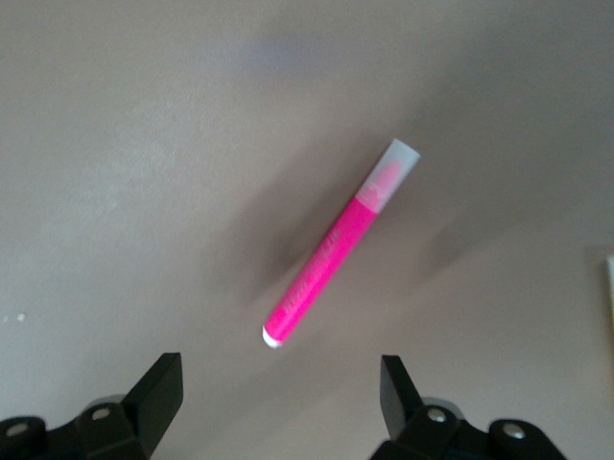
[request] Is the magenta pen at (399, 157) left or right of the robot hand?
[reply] Right!
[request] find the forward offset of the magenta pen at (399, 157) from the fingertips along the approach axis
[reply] Still 3.6 cm.
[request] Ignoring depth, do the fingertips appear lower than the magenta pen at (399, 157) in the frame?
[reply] Yes.
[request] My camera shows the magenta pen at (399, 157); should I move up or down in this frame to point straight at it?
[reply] That's a move up.
